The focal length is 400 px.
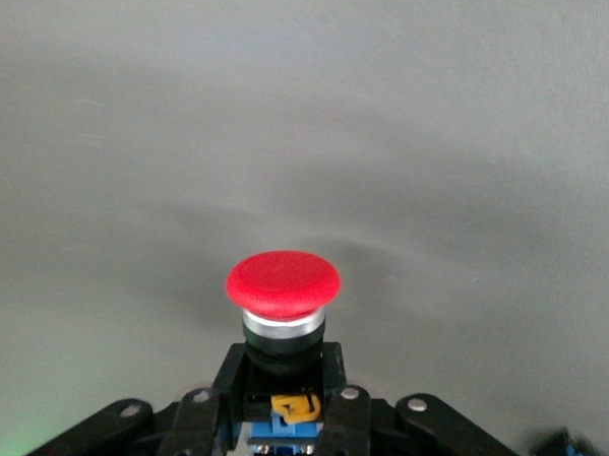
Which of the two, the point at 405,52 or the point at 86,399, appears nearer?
the point at 405,52

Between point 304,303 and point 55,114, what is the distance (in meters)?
0.168

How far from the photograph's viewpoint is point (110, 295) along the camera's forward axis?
0.243m

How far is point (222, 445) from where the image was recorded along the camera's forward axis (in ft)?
0.361

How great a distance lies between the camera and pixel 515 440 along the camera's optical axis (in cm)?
25.5

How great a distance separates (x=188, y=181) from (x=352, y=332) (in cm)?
12.7

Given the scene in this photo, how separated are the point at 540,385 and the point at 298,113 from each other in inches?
8.50

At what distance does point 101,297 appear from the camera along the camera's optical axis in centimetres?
24.4

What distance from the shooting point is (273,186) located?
0.202m

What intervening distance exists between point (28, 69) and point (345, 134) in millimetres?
156

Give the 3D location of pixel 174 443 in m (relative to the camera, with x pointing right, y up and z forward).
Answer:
(-0.030, -0.050, 0.090)

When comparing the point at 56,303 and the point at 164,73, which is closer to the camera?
the point at 164,73

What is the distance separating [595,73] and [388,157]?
0.093 metres

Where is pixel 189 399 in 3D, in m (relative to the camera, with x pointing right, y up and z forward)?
(-0.034, -0.051, 0.116)

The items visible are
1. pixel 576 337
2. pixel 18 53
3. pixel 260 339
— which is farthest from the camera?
pixel 576 337

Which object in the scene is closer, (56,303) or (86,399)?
(56,303)

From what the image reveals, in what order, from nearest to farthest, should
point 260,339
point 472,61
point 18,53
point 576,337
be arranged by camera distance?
point 260,339 → point 472,61 → point 18,53 → point 576,337

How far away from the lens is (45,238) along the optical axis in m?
0.231

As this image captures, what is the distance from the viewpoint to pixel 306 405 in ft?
0.421

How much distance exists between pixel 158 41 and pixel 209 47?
2.4 cm

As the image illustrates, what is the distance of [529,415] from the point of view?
0.805 ft

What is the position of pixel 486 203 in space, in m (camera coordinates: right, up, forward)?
(0.091, 0.012, 0.194)

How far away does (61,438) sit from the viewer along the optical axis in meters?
0.099
